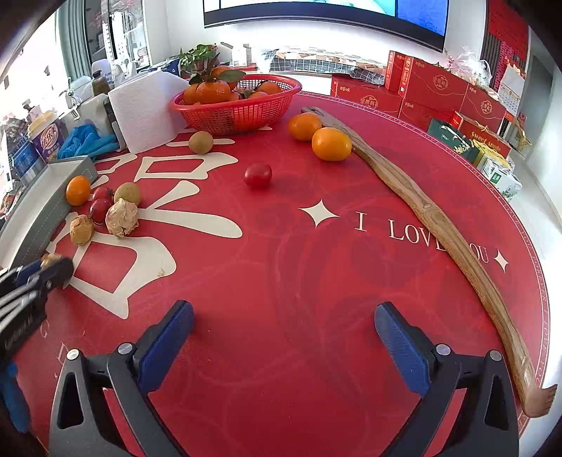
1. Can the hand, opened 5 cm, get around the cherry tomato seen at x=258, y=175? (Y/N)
Y
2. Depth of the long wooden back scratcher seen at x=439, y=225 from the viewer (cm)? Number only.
14.1
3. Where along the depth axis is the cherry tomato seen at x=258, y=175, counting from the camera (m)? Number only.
0.161
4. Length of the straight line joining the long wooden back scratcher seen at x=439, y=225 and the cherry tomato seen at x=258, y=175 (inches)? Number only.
5.9
